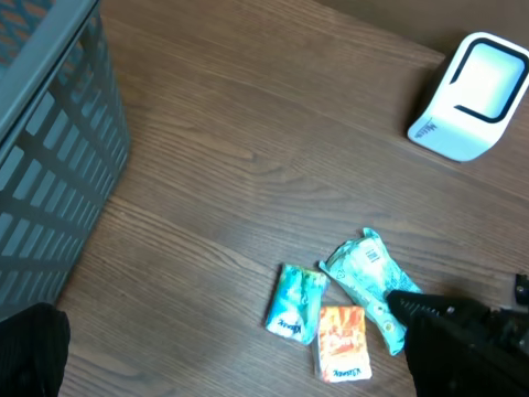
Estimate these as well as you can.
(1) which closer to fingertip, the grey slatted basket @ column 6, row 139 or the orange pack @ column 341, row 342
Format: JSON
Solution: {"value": "grey slatted basket"}
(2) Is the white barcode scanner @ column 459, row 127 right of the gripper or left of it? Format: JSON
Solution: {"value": "right"}
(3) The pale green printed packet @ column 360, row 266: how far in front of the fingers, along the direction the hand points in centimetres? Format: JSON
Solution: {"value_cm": 25.9}
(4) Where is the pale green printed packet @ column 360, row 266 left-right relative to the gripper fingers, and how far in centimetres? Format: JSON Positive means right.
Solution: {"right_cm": 14.3}
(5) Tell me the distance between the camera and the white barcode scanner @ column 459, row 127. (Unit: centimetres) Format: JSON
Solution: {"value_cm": 41.1}
